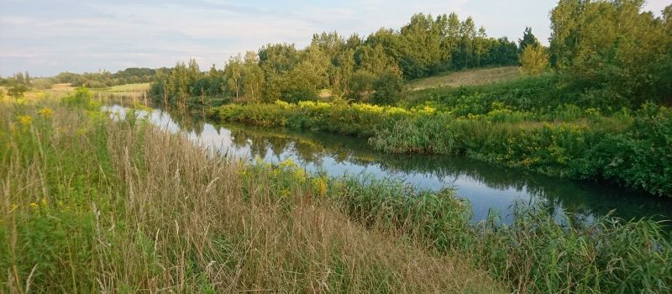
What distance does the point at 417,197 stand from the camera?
605 cm

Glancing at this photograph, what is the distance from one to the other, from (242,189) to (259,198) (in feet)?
1.58

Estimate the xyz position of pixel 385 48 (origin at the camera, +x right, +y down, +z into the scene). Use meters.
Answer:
(5.85, -11.55, 47.47)

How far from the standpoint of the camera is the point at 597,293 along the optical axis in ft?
11.6

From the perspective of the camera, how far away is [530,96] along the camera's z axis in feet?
63.7

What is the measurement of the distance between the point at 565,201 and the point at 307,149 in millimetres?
10289

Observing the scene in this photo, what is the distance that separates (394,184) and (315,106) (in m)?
19.0

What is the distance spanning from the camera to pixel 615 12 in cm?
2227

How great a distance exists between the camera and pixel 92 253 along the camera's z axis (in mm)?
2301

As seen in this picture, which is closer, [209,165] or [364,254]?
[364,254]

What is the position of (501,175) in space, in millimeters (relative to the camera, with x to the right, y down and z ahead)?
(4493, 766, 11039)

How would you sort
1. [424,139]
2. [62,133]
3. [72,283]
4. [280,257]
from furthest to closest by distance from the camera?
[424,139], [62,133], [280,257], [72,283]

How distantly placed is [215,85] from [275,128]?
24.2m

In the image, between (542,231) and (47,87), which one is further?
(47,87)

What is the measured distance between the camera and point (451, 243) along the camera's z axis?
4.63 m

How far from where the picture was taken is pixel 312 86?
32.3 m

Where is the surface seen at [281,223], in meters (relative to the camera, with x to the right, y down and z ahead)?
(-0.48, 0.68, 3.62)

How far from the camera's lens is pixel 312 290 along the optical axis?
9.25 ft

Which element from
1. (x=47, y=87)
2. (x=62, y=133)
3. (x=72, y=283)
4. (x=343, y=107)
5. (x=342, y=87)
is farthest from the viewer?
(x=342, y=87)

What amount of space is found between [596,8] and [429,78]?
924 inches

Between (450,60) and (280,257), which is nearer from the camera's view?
(280,257)

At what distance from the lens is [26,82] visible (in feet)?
29.1

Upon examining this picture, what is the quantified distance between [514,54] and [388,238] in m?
51.9
